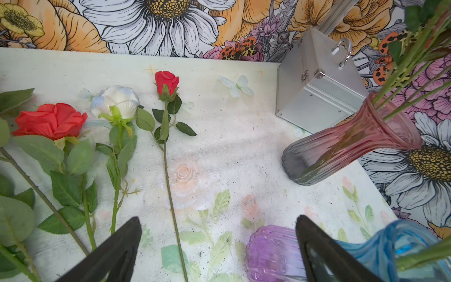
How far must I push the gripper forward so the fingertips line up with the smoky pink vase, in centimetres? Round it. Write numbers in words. twenty-two centimetres
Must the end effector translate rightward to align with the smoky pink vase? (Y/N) Y
